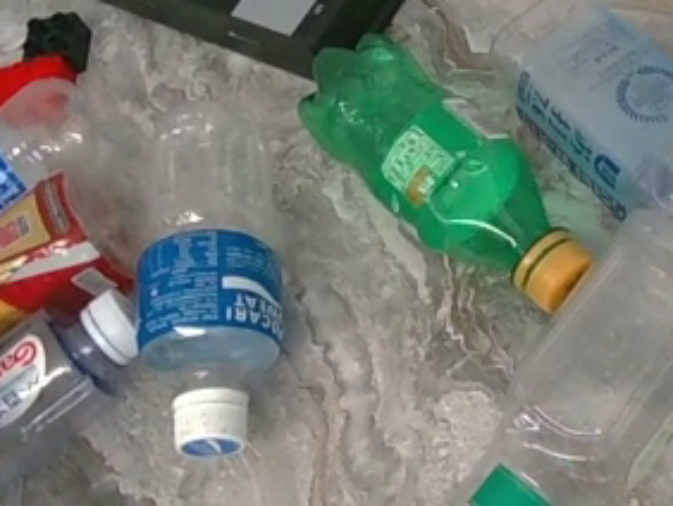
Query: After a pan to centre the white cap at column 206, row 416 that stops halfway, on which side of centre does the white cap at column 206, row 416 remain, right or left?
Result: left
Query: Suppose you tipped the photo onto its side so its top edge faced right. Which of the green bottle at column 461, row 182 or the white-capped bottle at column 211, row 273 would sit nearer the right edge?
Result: the green bottle
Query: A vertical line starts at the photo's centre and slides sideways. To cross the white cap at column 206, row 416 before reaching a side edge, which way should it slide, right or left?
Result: left
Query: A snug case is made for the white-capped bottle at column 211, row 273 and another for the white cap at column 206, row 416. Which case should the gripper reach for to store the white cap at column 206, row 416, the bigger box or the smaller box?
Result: the smaller box
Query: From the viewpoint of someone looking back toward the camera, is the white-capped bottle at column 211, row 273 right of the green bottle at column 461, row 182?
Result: yes
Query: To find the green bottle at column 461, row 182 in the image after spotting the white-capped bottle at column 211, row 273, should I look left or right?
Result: right
